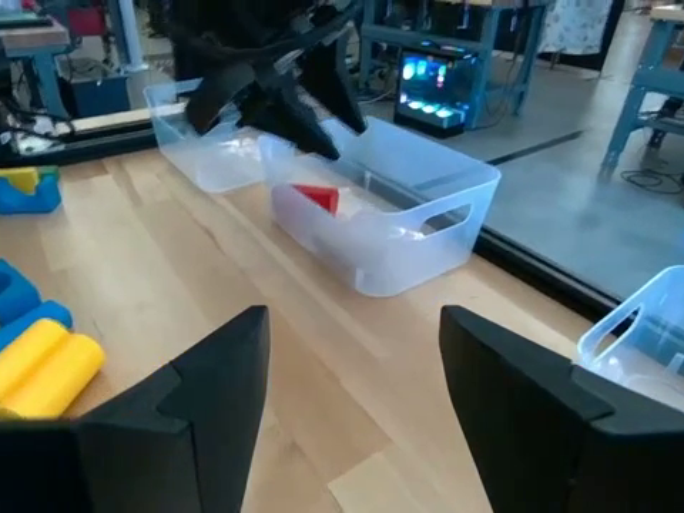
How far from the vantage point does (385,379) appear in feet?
1.008

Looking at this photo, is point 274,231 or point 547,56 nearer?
point 274,231

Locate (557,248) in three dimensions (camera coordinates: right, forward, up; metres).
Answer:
(0.975, 2.168, 0.035)

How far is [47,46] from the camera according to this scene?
1.598 m

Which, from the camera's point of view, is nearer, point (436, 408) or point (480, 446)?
point (480, 446)

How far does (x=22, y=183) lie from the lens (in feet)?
1.583

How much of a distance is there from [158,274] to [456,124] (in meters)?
3.344

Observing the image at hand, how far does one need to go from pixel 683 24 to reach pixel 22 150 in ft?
11.457

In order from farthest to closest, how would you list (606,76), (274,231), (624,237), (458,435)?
(606,76) > (624,237) > (274,231) > (458,435)

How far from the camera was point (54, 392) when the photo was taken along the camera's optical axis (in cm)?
25.3

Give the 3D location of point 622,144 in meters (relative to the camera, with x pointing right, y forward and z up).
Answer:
(1.767, 3.044, 0.709)

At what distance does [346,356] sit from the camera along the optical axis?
0.322m

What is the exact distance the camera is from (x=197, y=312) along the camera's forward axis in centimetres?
35.2

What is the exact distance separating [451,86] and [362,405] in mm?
3433

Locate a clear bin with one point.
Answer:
(384, 214)

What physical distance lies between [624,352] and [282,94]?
0.287 metres

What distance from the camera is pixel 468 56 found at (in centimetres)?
322.6

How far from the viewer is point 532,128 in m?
3.625

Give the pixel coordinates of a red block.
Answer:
[312,197]
